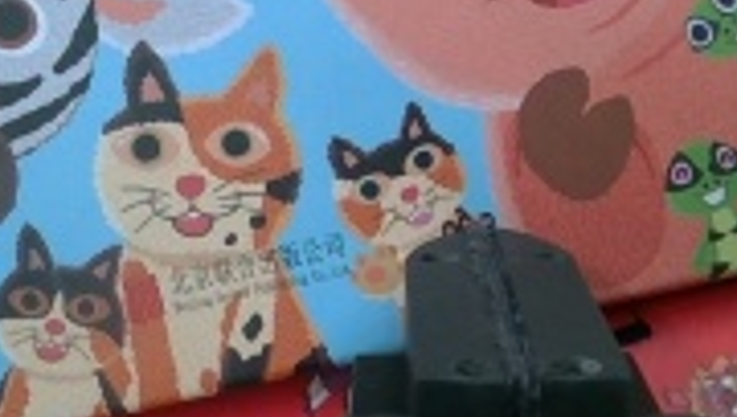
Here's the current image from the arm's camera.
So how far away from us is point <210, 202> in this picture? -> 10 cm
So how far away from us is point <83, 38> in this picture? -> 10 cm
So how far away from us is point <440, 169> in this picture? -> 10 cm
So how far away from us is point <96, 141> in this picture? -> 10 cm
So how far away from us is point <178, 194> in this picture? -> 10 cm
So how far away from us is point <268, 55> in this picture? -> 10 cm
